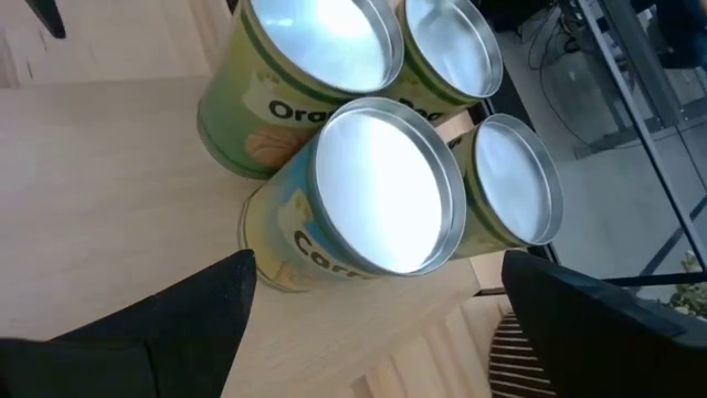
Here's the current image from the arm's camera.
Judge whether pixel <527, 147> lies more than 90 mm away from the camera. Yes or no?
yes

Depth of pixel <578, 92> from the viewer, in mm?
I'd estimate 2704 mm.

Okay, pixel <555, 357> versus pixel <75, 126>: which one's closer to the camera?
I'd say pixel <555, 357>.

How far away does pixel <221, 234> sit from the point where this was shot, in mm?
About 189 mm from the camera.

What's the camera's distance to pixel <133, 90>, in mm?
The depth is 186 mm.

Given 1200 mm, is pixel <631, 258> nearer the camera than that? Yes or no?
no

